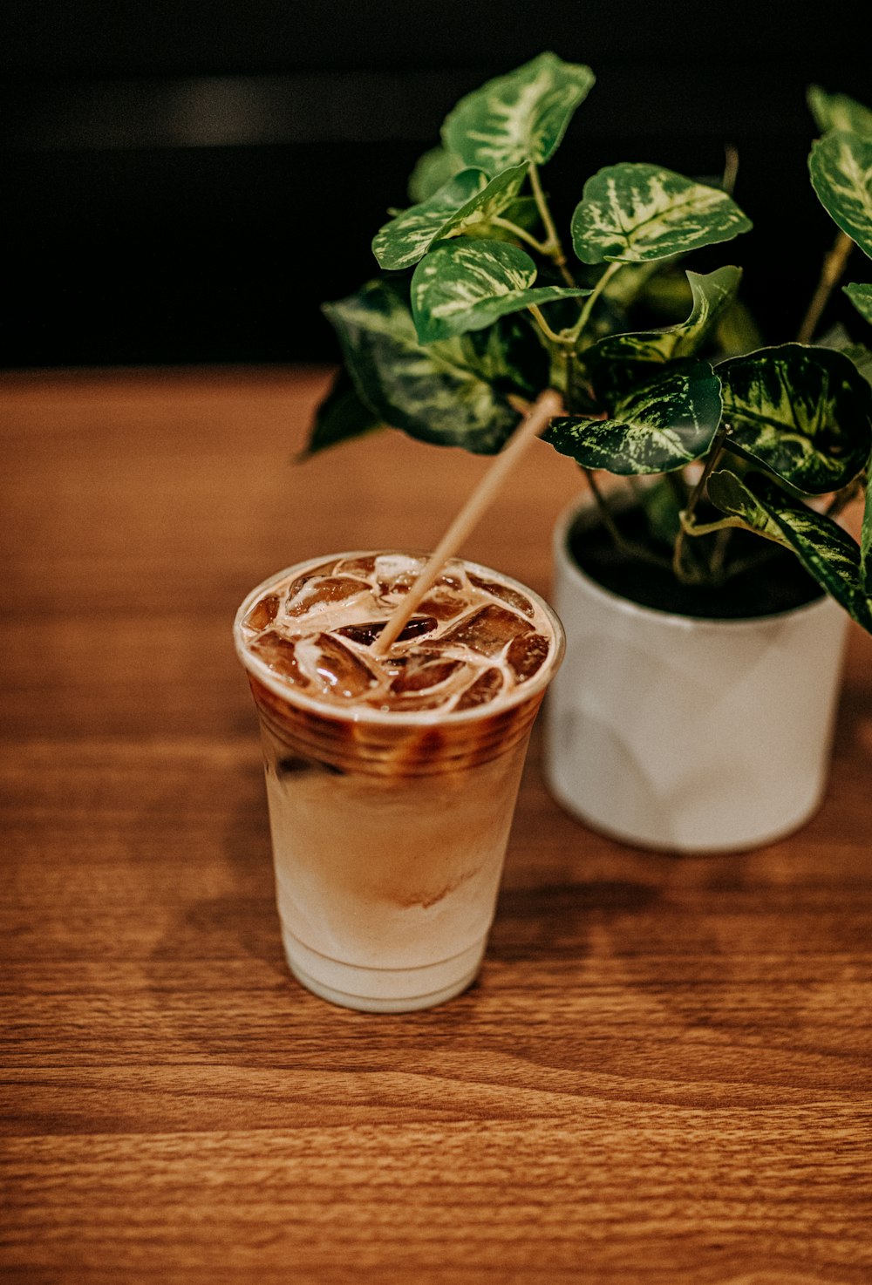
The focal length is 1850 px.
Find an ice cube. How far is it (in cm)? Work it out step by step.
Pixel: (377, 628)
Edge pixels: (335, 632), (436, 625)
Size in the image = √((436 - 335)² + (632 - 625)²) = 101 px
True size ≈ 3.1 cm
Depth = focal length · true size / size in the image = 1850 · 3.1 / 101 = 56.8 cm
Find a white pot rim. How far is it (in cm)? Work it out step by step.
Pixel: (655, 610)
Edge pixels: (555, 554), (840, 608)
Size in the image = √((840 - 555)² + (608 - 554)²) = 290 px
True size ≈ 9.9 cm
Depth = focal length · true size / size in the image = 1850 · 9.9 / 290 = 63.2 cm
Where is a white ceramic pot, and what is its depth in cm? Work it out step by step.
Pixel: (690, 717)
Edge pixels: (553, 681), (828, 756)
Size in the image = √((828 - 553)² + (756 - 681)²) = 285 px
True size ≈ 10.0 cm
Depth = focal length · true size / size in the image = 1850 · 10.0 / 285 = 64.9 cm
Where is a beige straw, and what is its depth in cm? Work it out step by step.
Pixel: (470, 514)
Edge pixels: (374, 653), (552, 390)
Size in the image = √((552 - 374)² + (653 - 390)²) = 318 px
True size ≈ 8.9 cm
Depth = focal length · true size / size in the image = 1850 · 8.9 / 318 = 51.8 cm
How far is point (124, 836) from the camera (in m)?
0.656
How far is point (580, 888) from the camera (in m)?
0.642
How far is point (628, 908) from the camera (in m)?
0.634
